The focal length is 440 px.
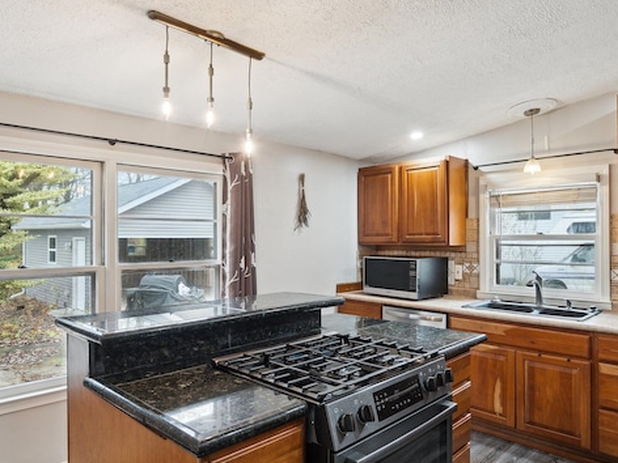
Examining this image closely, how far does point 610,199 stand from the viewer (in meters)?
3.20

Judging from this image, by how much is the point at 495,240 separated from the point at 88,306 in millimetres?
3191

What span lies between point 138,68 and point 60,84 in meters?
0.45

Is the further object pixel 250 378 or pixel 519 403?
pixel 519 403

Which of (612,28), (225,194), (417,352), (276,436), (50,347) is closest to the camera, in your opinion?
(276,436)

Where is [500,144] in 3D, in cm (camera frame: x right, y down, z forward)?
(164, -74, 377)

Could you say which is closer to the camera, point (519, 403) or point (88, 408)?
point (88, 408)

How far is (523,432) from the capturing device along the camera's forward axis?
117 inches

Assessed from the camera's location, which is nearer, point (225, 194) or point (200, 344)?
point (200, 344)

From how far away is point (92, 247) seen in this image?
2804 mm

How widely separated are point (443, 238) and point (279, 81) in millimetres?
1958

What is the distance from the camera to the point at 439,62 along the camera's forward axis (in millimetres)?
2524

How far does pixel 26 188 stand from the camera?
2.56 meters

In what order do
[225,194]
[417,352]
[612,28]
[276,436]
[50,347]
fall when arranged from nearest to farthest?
[276,436], [417,352], [612,28], [50,347], [225,194]

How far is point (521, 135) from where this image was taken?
3.66m

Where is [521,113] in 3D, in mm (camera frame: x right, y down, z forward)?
(1638, -909, 3404)

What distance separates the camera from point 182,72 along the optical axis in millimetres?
2405

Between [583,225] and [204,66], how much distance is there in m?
2.93

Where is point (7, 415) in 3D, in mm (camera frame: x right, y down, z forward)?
(-1626, 993, 2380)

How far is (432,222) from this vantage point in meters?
3.80

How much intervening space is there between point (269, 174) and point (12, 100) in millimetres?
1809

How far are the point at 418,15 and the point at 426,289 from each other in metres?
2.30

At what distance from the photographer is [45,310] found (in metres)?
2.64
